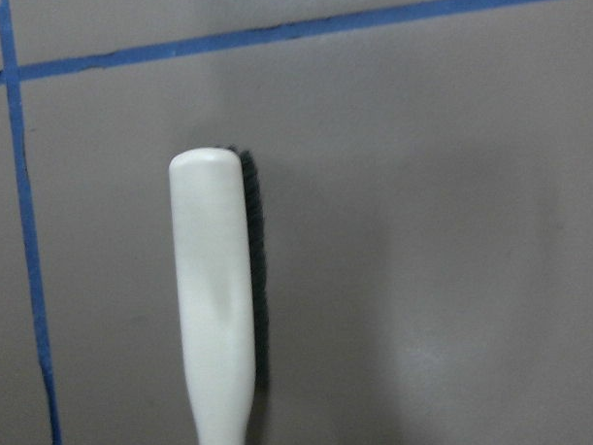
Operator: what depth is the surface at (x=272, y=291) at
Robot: 29.3 centimetres.
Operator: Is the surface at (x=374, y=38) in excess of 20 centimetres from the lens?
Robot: Yes.
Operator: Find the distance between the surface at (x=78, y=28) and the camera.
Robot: 29.6 centimetres.
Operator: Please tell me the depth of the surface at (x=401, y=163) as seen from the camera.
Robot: 27.9 centimetres.
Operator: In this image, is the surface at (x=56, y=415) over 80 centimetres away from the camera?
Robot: No.
